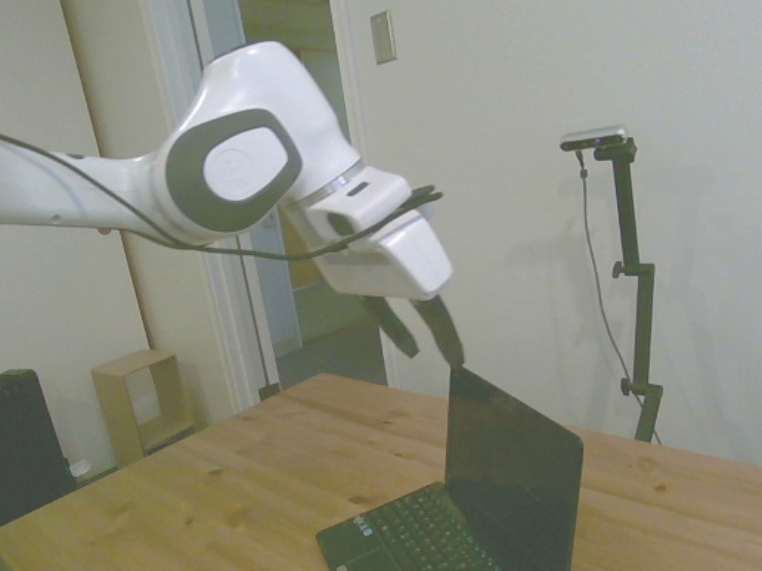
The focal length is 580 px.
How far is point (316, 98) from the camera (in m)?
0.508
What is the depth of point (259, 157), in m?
0.458
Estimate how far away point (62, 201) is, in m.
0.483
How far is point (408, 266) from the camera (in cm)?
49.4
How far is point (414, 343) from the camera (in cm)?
66.5
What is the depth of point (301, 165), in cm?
49.4
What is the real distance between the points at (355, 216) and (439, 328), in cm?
14.7
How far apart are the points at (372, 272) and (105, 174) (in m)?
0.249
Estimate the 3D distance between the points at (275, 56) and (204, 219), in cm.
15.3
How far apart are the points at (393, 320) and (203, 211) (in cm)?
26.1
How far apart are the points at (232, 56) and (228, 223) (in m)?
0.138
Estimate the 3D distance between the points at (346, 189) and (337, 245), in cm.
5.9
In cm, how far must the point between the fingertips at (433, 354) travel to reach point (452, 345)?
5.4
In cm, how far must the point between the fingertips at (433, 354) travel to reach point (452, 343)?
5.5
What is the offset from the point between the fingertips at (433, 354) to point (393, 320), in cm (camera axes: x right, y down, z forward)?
-4.4, -3.6, 1.8
